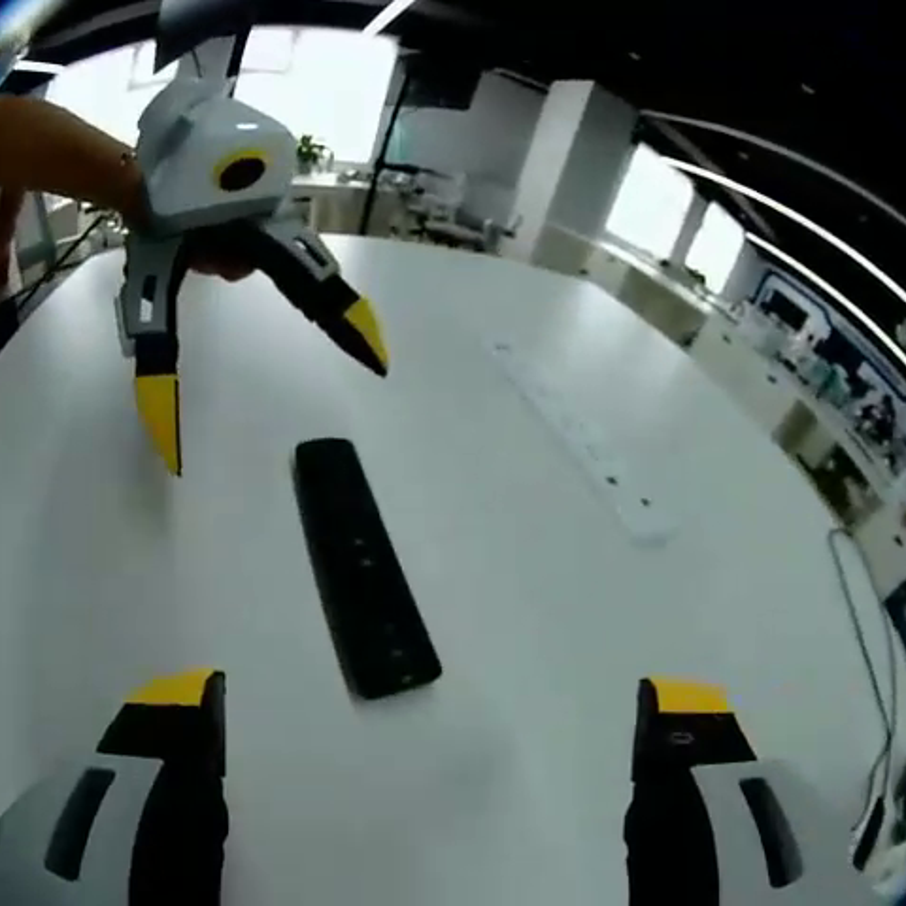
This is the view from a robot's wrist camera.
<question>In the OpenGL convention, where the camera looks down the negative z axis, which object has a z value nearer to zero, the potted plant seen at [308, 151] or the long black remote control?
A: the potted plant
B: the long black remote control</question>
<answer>B: the long black remote control</answer>
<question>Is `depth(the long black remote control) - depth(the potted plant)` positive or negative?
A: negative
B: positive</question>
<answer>A: negative</answer>
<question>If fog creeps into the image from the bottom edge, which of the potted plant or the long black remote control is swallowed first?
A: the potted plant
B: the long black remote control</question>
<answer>B: the long black remote control</answer>
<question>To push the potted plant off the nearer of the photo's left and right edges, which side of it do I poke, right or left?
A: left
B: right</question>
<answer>B: right</answer>
